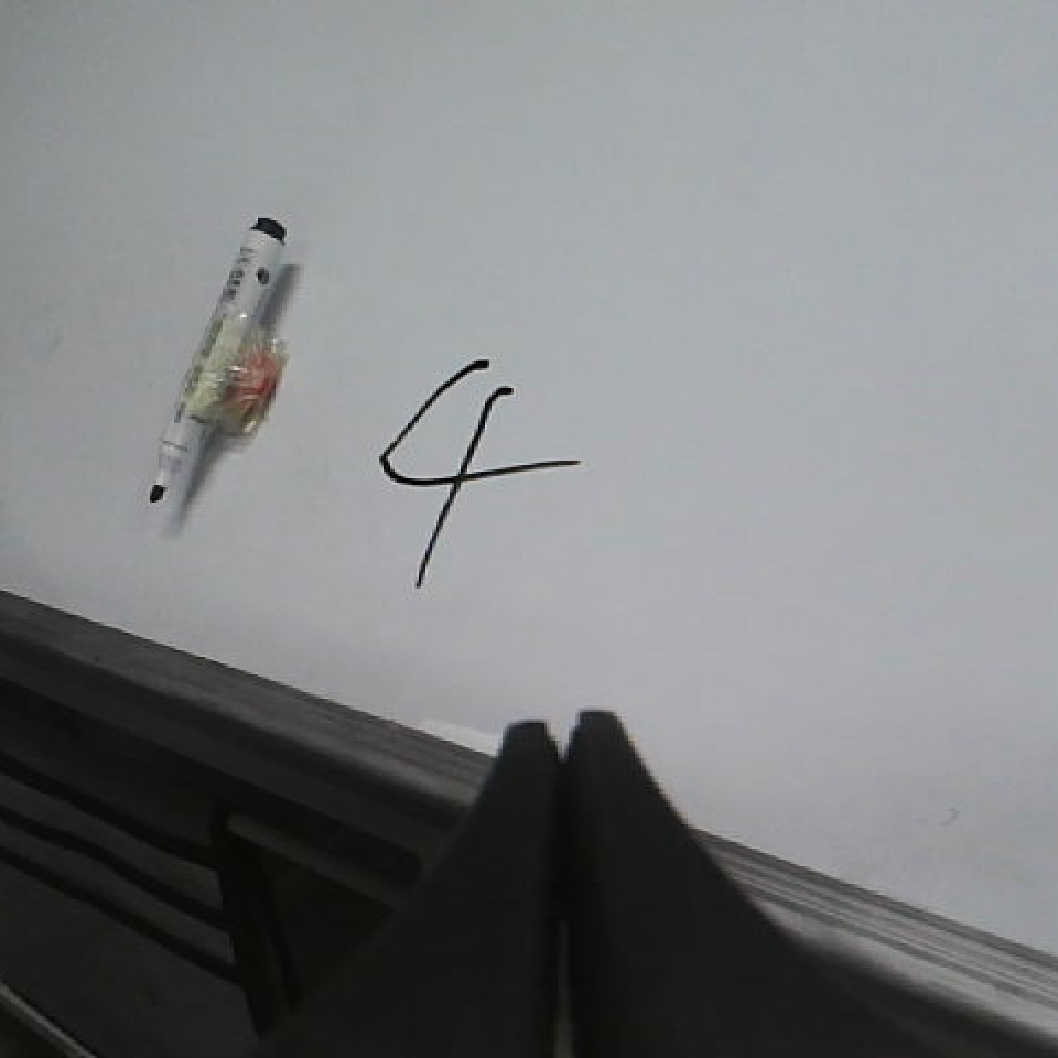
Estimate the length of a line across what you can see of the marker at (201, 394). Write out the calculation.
Real size ≈ 13.0 cm
Edge pixels: (156, 501), (275, 221)
Size in the image = √((275 - 156)² + (501 - 221)²) = 304 px
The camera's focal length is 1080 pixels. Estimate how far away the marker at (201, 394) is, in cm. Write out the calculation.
Distance = focal length × real size / size in the image = 1080 × 13.0 / 304 = 46.2 cm
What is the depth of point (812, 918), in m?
0.281
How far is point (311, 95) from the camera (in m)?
0.517
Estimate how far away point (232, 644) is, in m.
0.430
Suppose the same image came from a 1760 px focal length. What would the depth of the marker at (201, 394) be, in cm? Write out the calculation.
Distance = focal length × real size / size in the image = 1760 × 13.0 / 304 = 75.3 cm
